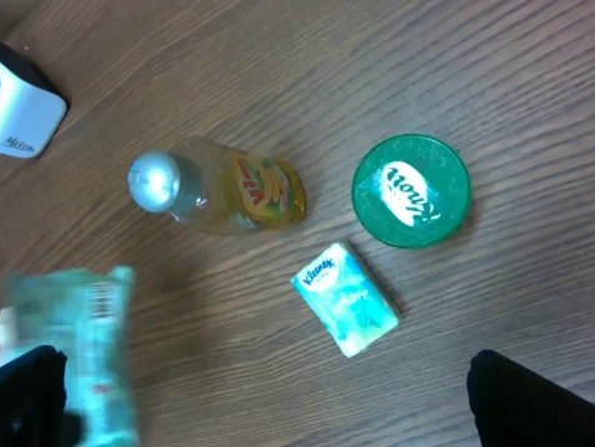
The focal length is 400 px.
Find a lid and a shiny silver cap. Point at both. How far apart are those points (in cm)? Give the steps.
Lid: pixel (410, 184), depth ≈ 22.3 cm
Shiny silver cap: pixel (154, 174), depth ≈ 19.6 cm
Difference across the image ≈ 13.4 cm
Depth difference = 22.3 − 19.6 = 2.7 cm
Distance = √(difference across the image² + depth difference²) = √(13.4² + 2.7²) = 13.7 cm
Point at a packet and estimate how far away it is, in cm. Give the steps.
Position in the image: (350, 304)
Edge pixels: (316, 258), (376, 339)
Apparent span = √((376 − 316)² + (339 − 258)²) = 101 px
Physical span ≈ 7.2 cm
Distance = focal length × physical span ÷ apparent span = 400 × 7.2 ÷ 101 = 28.5 cm
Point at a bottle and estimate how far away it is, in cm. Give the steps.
Position in the image: (228, 191)
Edge pixels: (205, 231), (230, 148)
Apparent span = √((230 − 205)² + (231 − 148)²) = 87 px
Physical span ≈ 5.2 cm
Distance = focal length × physical span ÷ apparent span = 400 × 5.2 ÷ 87 = 23.9 cm
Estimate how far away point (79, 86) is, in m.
0.443
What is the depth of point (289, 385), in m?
0.347
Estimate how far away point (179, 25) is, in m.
0.388
